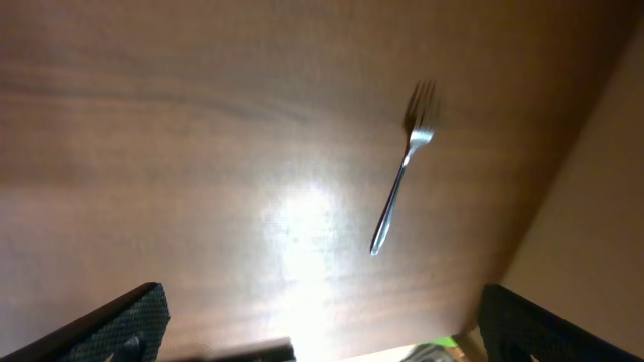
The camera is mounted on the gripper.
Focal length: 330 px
From fingertips to the fork, what's the distance?
27.9 cm

